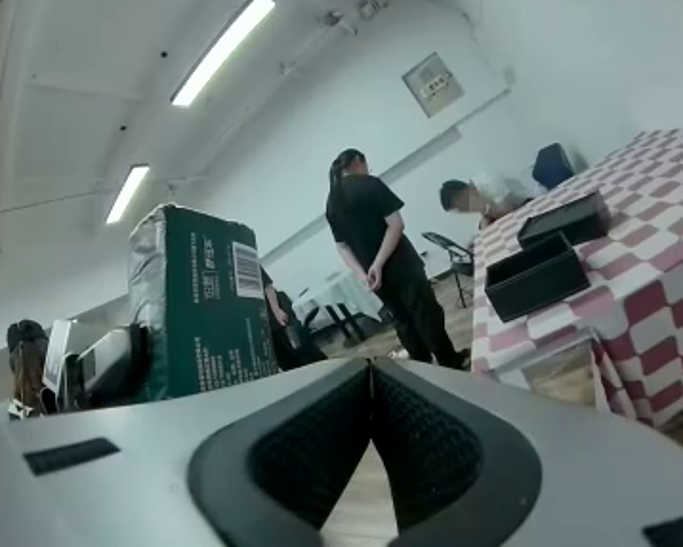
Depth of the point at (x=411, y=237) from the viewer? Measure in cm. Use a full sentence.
The point at (x=411, y=237) is at a depth of 322 cm.
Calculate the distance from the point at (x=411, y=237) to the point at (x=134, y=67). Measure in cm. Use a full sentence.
The real-world distance between the point at (x=411, y=237) and the point at (x=134, y=67) is approximately 334 cm.
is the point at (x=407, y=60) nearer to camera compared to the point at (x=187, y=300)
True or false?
False.
